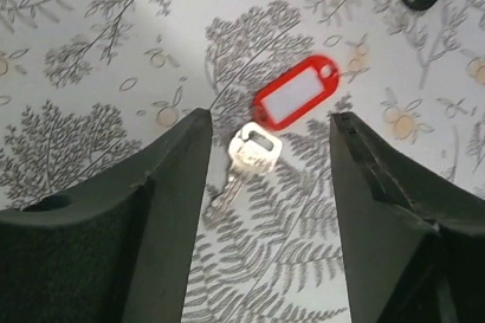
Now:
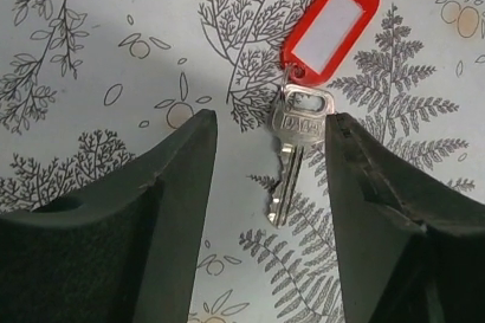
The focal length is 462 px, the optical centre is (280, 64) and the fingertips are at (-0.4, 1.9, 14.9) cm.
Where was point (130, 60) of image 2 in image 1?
[148, 66]
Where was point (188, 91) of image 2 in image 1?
[179, 101]
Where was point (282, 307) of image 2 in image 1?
[188, 299]
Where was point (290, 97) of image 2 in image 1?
[249, 133]
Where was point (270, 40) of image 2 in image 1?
[249, 87]
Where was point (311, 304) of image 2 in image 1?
[213, 307]
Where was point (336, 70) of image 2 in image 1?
[290, 125]
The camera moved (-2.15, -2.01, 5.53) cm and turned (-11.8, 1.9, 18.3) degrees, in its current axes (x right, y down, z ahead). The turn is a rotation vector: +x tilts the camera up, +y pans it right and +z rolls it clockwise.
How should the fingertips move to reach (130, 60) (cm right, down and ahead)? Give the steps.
In image 1: (148, 66)
Lens distortion: small
Without the rotation = (148, 66) rotated by (11.8, -1.9, -18.3) degrees = (122, 16)
Disparity in y = 16 - 60 = -44 px
Pixels from centre = 16 - 64 = -48 px
Depth = (focal length * move down - pixels from centre * move ahead) / disparity = (462 * (-2.01) - (-48) * 5.53) / (-44) = (-928.62 - (-265.44)) / (-44) = -663.18 / (-44) = 15.1 cm
Right of the camera = (x - centre x) * depth / focal length = (130 - 280) * 15.1 / 462 = -4.9 cm
Down from the camera = (y - centre y) * depth / focal length = (60 - 64) * 15.1 / 462 = -0.1 cm
Offset = (right, down, depth) - fingertips = (-4.9, -0.1, 15.1) - (-0.4, 1.9, 14.9) = (-4.5, -2.0, 0.2) cm
Between the fingers? no
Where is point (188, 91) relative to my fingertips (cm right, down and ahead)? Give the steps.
In image 1: (179, 101)
Lens distortion: small
Without the rotation = (179, 101) rotated by (11.8, -1.9, -18.3) degrees = (165, 40)
Disparity in y = 40 - 91 = -51 px
Pixels from centre = 40 - 64 = -24 px
Depth = (focal length * move down - pixels from centre * move ahead) / disparity = (462 * (-2.01) - (-24) * 5.53) / (-51) = (-928.62 - (-132.72)) / (-51) = -795.9 / (-51) = 15.6 cm
Right of the camera = (x - centre x) * depth / focal length = (188 - 280) * 15.6 / 462 = -3.1 cm
Down from the camera = (y - centre y) * depth / focal length = (91 - 64) * 15.6 / 462 = 0.9 cm
Offset = (right, down, depth) - fingertips = (-3.1, 0.9, 15.6) - (-0.4, 1.9, 14.9) = (-2.7, -1.0, 0.7) cm
Between the fingers? maybe
